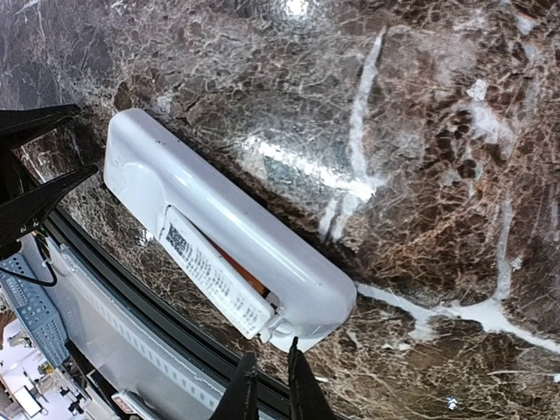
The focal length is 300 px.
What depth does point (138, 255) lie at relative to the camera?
185mm

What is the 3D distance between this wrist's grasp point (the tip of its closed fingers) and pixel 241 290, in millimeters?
28

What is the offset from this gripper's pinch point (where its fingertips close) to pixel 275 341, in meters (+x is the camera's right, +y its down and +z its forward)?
(0.001, 0.000, 0.017)

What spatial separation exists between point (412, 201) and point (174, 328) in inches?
7.35

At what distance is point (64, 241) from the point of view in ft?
0.898

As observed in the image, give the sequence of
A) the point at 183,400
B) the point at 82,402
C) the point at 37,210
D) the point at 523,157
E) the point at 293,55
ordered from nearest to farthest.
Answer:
the point at 523,157
the point at 293,55
the point at 37,210
the point at 183,400
the point at 82,402

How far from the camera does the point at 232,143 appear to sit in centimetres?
11.1

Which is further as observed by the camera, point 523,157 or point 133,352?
point 133,352

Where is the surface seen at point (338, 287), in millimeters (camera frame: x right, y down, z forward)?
(22, 26, 98)

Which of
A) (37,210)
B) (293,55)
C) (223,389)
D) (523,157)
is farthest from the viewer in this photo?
(223,389)

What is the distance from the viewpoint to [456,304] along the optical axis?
8.9cm

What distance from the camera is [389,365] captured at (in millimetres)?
115

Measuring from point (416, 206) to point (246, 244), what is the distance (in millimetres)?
57

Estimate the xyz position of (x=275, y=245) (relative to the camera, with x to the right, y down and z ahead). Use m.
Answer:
(0.001, 0.012, 0.100)

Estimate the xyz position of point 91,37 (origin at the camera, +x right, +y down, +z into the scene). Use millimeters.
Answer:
(-103, -99, 130)

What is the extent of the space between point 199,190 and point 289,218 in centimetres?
3.4

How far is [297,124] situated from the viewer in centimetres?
9.5

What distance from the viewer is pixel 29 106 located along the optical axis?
213 mm

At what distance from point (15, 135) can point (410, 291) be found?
23.7 cm

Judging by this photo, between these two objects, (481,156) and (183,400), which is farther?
(183,400)

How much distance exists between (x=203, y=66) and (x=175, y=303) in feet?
0.482

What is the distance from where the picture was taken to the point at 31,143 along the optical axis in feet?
0.782

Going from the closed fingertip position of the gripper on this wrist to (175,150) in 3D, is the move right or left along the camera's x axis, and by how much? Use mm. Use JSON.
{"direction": "left", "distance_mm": 38}

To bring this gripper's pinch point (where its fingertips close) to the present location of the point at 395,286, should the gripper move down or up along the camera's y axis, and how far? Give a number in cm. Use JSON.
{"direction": "up", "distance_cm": 2.5}

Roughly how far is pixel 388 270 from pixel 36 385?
3.411m

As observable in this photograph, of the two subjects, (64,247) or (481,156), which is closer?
(481,156)

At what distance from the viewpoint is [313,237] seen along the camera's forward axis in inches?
4.30
